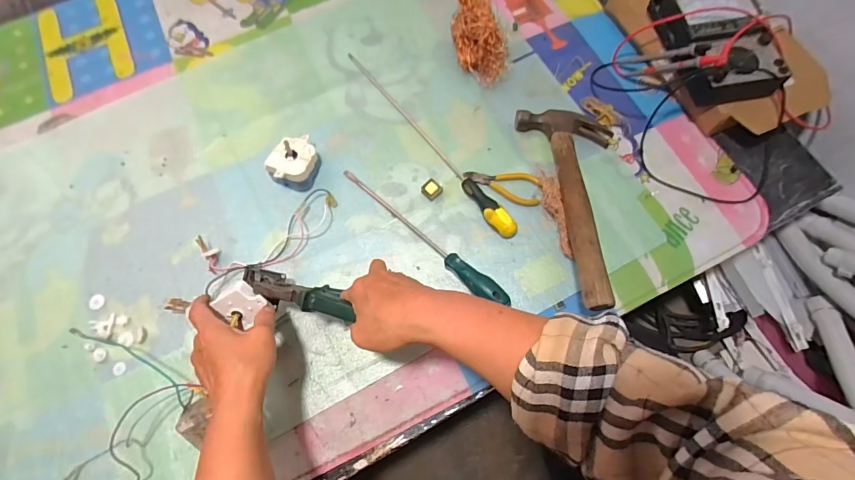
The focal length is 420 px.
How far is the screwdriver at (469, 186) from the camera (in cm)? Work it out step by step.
Edge pixels: (351, 61), (517, 230)
Physical size parallel to the image plane ~ 33.6 cm
Apparent size = sqrt((517 - 351)**2 + (230 - 61)**2) = 237 px
Distance = focal length * physical size / apparent size = 420 * 33.6 / 237 = 59.5 cm
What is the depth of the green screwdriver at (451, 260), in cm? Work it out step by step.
Edge pixels: (344, 174), (511, 302)
Physical size parallel to the image plane ~ 27.3 cm
Apparent size = sqrt((511 - 344)**2 + (302 - 174)**2) = 210 px
Distance = focal length * physical size / apparent size = 420 * 27.3 / 210 = 54.6 cm
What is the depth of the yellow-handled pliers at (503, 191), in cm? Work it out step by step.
Edge pixels: (463, 174), (542, 187)
Physical size parallel to the image plane ~ 10.9 cm
Apparent size = sqrt((542 - 463)**2 + (187 - 174)**2) = 80 px
Distance = focal length * physical size / apparent size = 420 * 10.9 / 80 = 57.2 cm
